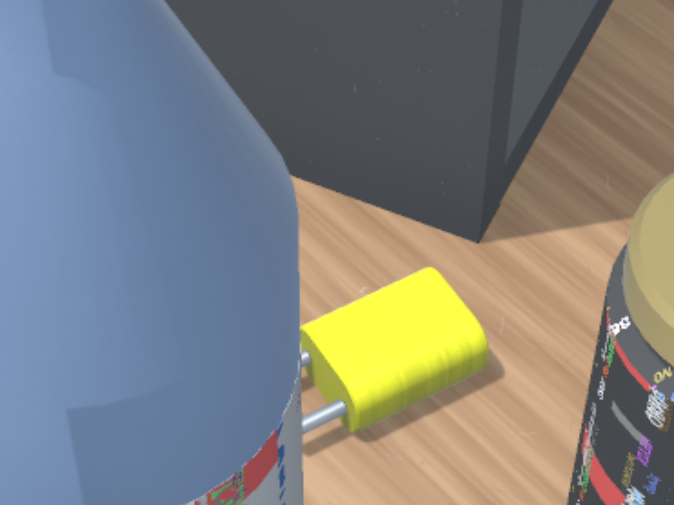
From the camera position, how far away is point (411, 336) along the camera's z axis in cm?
50.5

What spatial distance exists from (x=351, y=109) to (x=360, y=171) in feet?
0.083

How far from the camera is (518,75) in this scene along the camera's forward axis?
573 mm

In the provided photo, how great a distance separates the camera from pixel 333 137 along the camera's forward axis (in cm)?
54.7

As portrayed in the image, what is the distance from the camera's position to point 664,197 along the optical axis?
15.75 inches

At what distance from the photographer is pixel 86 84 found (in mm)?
267

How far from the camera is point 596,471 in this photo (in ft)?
1.431

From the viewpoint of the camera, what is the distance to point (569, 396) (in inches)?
20.40

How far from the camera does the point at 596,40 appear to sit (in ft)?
1.990

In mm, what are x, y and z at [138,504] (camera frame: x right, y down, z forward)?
(-33, 42, 315)

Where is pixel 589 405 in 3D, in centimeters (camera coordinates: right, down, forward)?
(5.8, 3.5, 43.4)
